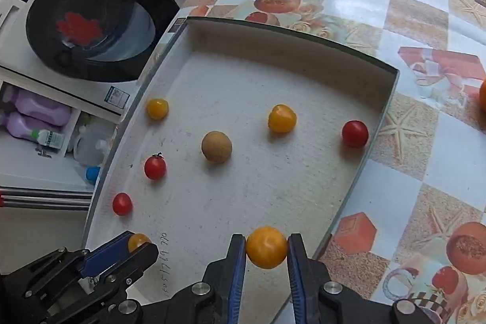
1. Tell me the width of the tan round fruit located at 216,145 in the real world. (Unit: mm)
23
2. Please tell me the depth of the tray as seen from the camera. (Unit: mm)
213
